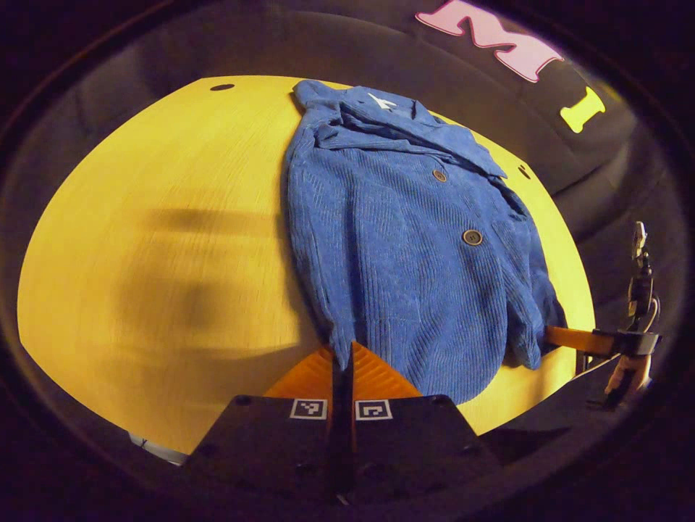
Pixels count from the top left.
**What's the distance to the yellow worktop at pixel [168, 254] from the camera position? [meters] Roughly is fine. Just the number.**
0.13

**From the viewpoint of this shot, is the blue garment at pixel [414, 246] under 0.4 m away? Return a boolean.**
true

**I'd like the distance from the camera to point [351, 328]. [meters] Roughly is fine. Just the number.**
0.13

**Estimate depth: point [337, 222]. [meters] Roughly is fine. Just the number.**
0.17

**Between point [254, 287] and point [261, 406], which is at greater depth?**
point [254, 287]

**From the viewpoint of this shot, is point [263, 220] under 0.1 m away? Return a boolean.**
false

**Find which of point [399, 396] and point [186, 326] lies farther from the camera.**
point [186, 326]

